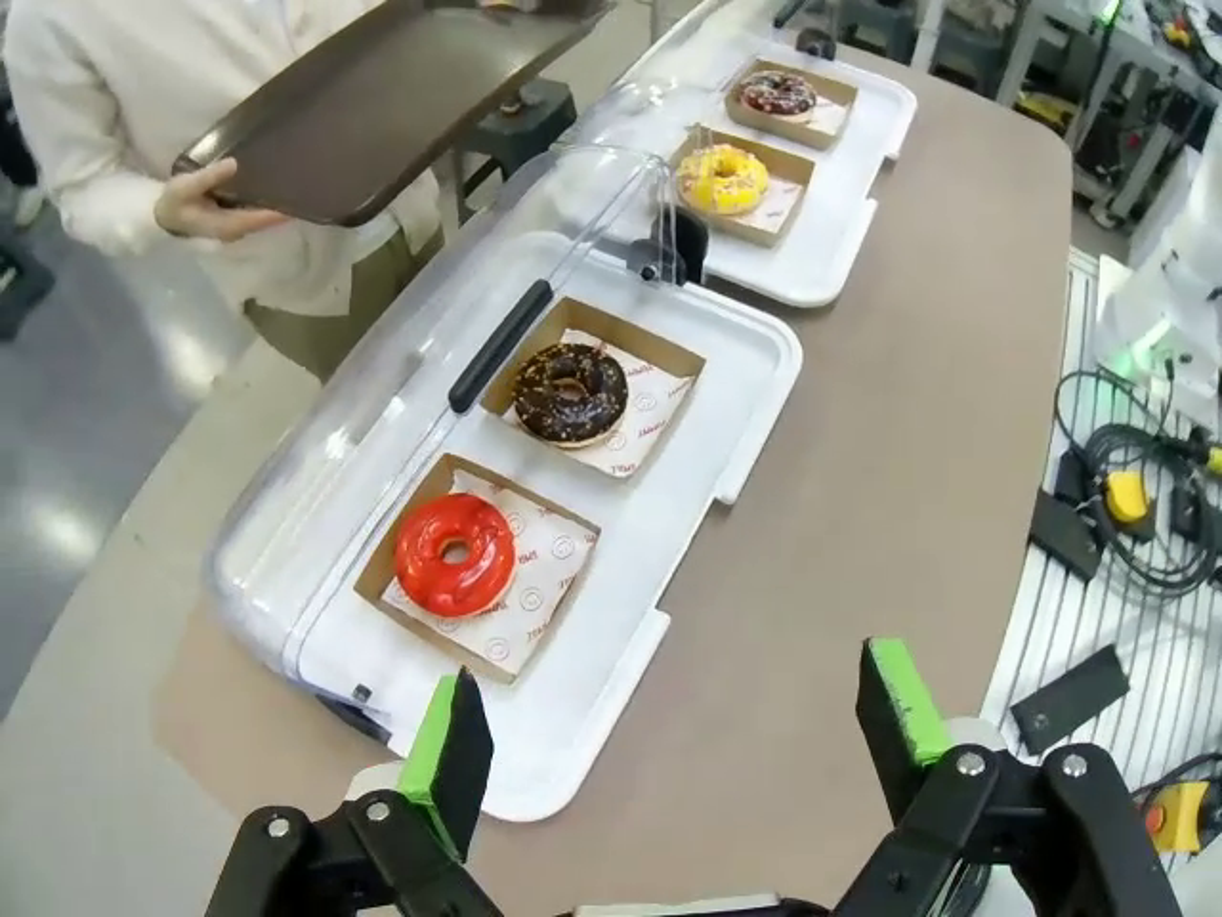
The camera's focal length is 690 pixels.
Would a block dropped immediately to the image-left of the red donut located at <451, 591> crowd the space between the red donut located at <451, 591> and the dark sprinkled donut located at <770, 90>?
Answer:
No
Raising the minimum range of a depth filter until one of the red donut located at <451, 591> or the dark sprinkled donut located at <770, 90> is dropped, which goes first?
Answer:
The red donut
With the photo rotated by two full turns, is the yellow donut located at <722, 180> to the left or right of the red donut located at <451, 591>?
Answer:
Right
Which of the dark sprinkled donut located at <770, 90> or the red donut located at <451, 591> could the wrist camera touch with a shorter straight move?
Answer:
The red donut
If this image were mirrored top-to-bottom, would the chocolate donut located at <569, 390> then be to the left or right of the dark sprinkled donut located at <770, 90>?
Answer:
Left
